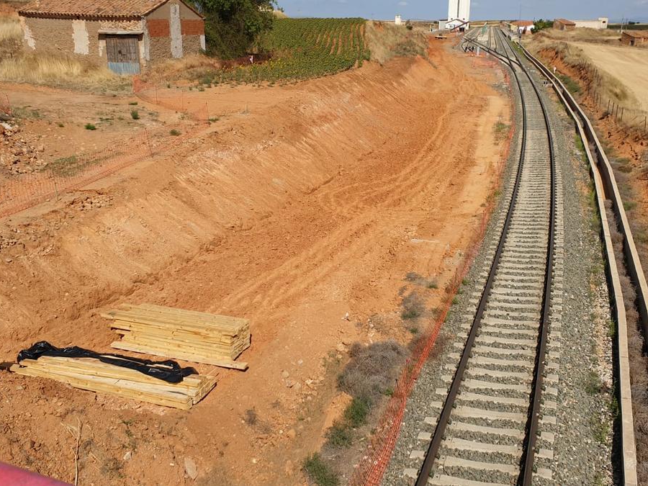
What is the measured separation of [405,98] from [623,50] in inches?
2027

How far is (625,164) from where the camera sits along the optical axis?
2391 cm

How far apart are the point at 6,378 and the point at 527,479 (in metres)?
8.73

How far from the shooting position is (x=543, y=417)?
982 cm

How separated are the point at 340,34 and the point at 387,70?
19.5 meters

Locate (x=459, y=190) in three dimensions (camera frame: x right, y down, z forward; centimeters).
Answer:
(544, -211, 2303)

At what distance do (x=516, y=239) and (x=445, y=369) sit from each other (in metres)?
7.13

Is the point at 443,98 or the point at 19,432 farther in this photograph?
the point at 443,98

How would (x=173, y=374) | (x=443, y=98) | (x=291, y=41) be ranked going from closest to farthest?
(x=173, y=374)
(x=443, y=98)
(x=291, y=41)

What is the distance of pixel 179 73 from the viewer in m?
33.7

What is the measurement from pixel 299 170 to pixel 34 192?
32.5ft

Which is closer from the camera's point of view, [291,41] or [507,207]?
[507,207]

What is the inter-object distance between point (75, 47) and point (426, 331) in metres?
28.5

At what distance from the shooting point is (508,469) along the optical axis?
29.3 feet

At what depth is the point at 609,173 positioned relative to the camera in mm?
21709

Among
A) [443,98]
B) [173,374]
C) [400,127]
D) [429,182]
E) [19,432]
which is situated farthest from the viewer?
[443,98]

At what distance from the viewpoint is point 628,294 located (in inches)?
534

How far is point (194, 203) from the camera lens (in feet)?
60.3

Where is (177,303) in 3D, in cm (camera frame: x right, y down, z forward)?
(-374, 154, 1475)

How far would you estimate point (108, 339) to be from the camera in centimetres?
1327

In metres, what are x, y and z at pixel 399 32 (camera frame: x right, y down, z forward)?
(8.03, -22.22, 60.84)

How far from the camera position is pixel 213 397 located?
11.4 metres

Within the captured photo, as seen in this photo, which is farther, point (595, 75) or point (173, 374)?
point (595, 75)
